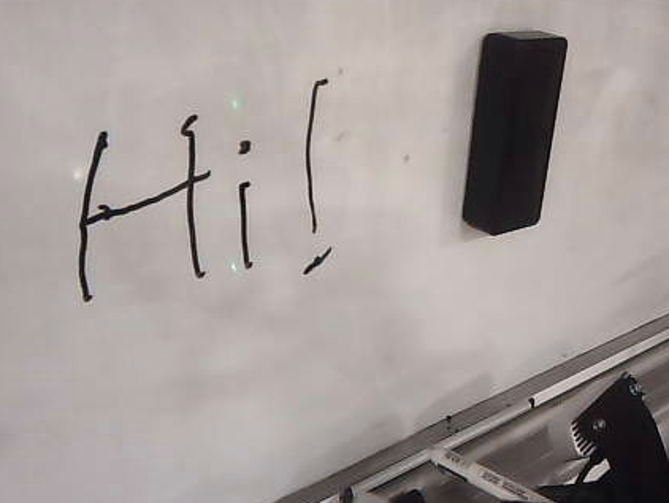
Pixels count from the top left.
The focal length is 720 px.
<question>Looking at this photo, is pixel (492,69) farther from the camera than pixel (42,140)?</question>
<answer>yes</answer>
<question>Of pixel (359,491) and pixel (141,464), which one is farther from the camera? Tell me briefly.</question>
<answer>It's pixel (359,491).</answer>
<question>Give me the range from the camera to pixel (435,345). In centimeters, please. Tell me briefly.</question>
<answer>I'd estimate 49.9 cm.</answer>
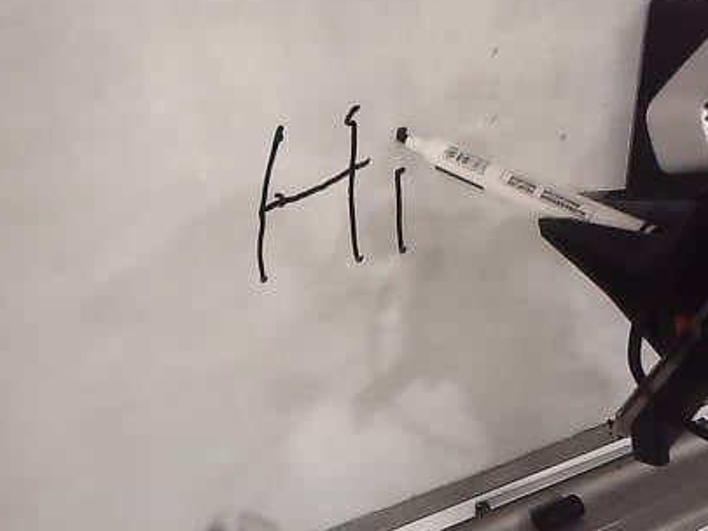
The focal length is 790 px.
<question>Looking at this photo, is pixel (567,287) farther from the camera than pixel (383,245)?</question>
<answer>yes</answer>
<question>Of pixel (371,369) and pixel (591,325), which one is farther from the camera? Tell me briefly.</question>
<answer>It's pixel (591,325).</answer>
<question>Give me the range from the camera to pixel (464,63). In centimeters, please. Tell me briefly.</question>
<answer>I'd estimate 39.5 cm.</answer>
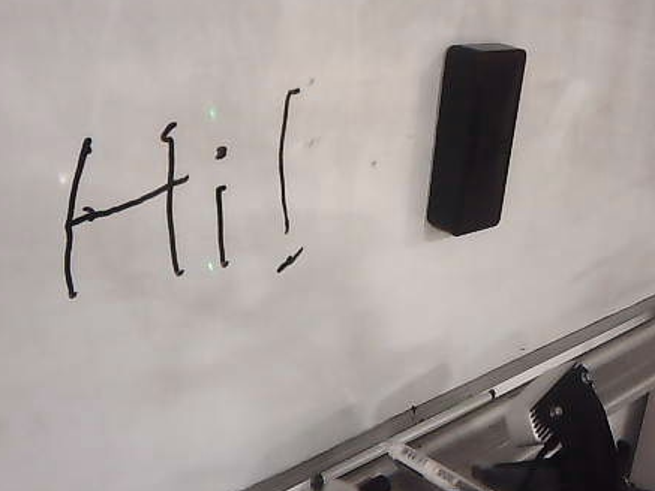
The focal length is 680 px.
<question>Looking at this photo, is pixel (409,351) farther from the camera than pixel (642,346)?</question>
<answer>no</answer>
<question>Of pixel (435,280) and pixel (108,114), which one is farther from the camera? Tell me briefly.</question>
<answer>It's pixel (435,280).</answer>
<question>Give me the range from the camera to pixel (104,300). In centimeters, please. Tell me briefly.</question>
<answer>I'd estimate 35.0 cm.</answer>
